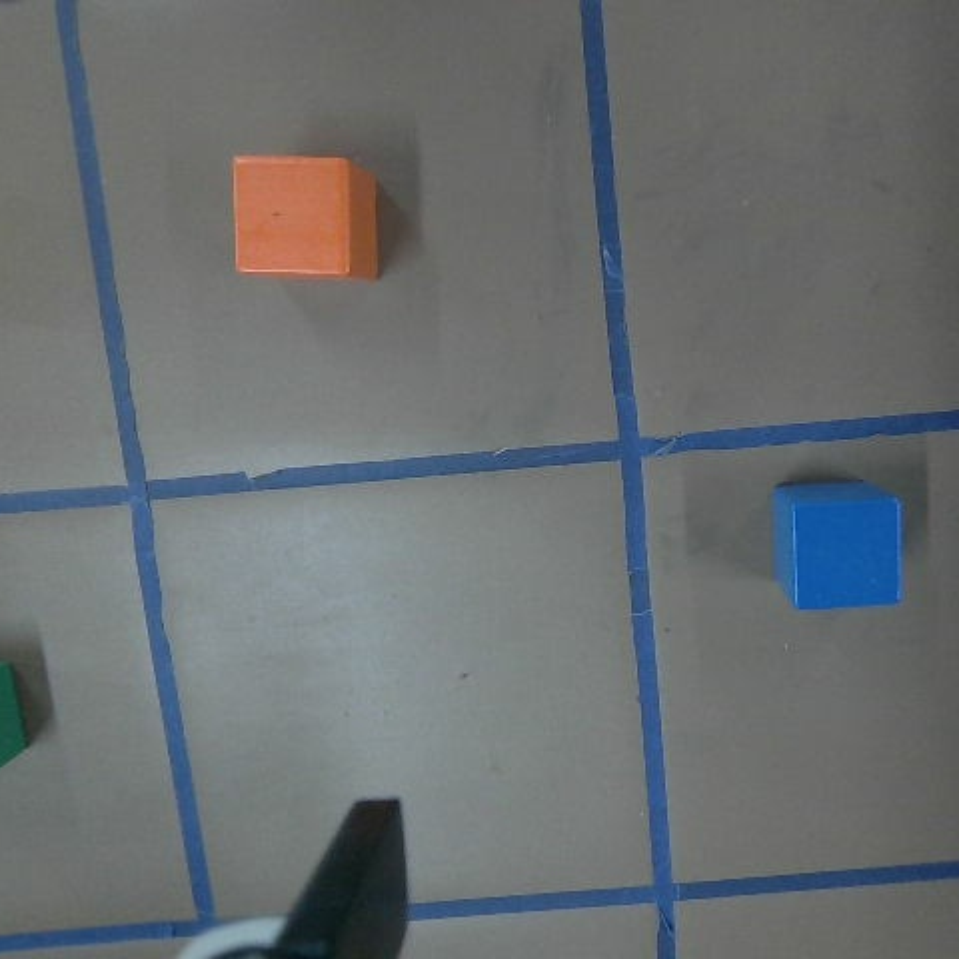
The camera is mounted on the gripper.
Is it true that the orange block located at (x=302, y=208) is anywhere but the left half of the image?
No.
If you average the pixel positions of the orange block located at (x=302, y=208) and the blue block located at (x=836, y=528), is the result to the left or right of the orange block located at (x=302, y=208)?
Right.
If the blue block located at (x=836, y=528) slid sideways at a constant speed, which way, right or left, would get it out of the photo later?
Left.
